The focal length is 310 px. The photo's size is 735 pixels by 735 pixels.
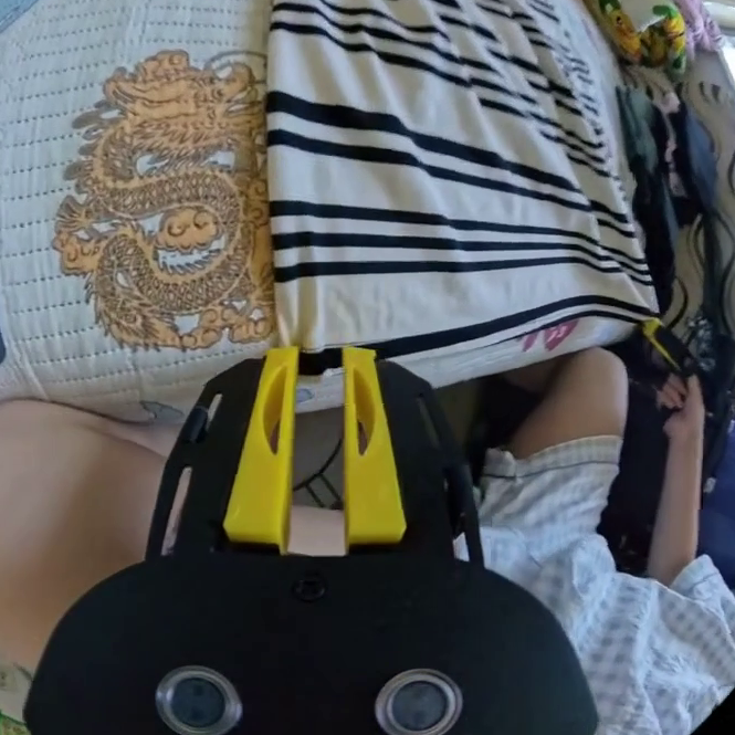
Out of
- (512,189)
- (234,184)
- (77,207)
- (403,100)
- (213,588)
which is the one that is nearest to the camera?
(213,588)

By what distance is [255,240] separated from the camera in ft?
0.577

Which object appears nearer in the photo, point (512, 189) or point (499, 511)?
point (512, 189)

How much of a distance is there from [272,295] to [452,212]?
6.46 inches

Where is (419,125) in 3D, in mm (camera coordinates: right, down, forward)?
(50, -196, 207)

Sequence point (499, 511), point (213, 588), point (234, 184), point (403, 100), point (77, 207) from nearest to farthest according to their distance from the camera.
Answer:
1. point (213, 588)
2. point (77, 207)
3. point (234, 184)
4. point (403, 100)
5. point (499, 511)

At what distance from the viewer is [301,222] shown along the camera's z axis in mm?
179

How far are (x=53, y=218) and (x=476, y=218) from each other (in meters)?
0.314

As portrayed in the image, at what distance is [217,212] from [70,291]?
101 mm

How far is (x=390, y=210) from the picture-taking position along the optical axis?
0.677 feet

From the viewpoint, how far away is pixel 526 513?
1.237 feet

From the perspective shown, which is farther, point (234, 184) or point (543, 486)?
point (543, 486)

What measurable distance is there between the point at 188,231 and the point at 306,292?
83mm

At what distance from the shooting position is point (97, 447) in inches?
5.87

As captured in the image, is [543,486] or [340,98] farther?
[543,486]

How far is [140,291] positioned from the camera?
0.471 ft

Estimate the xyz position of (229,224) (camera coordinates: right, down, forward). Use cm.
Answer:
(-8.3, -8.7, 16.4)

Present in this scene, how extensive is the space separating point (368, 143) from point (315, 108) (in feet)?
0.147

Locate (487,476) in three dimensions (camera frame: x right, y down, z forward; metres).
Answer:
(0.190, 0.170, 0.456)

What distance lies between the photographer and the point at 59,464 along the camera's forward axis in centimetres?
12.2

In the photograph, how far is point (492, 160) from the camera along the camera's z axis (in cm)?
24.7

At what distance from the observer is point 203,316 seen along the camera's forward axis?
0.171 meters

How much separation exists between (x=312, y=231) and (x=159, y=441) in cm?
18.7
